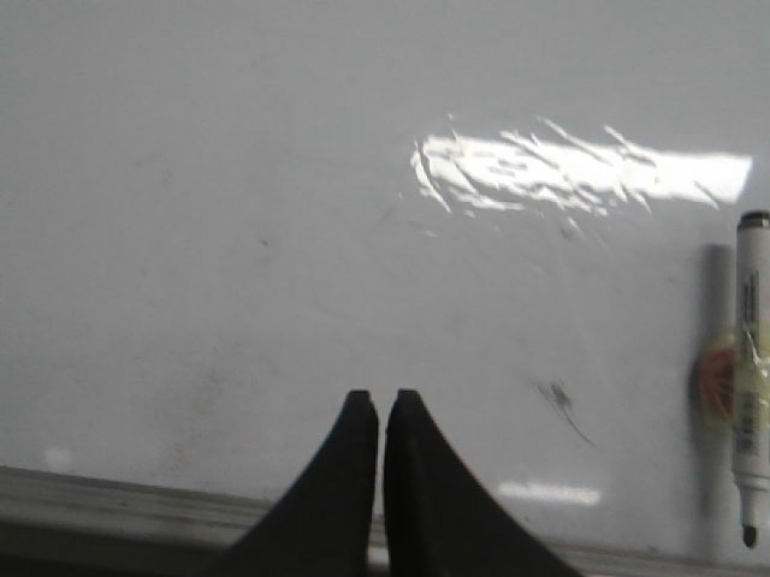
Operator: Suppose you drive the end effector forward by 0.07 m. Would you still come up short of the whiteboard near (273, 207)?
Robot: yes
Operator: Suppose you drive the end effector forward by 0.067 m. Would you still come up short of the marker?
Robot: yes
Operator: Find the left/right offset of the whiteboard relative to the tips of the gripper. I need it in meters.
Robot: left by 0.047 m
Operator: does the gripper need to shift left to line up with the marker
Robot: no
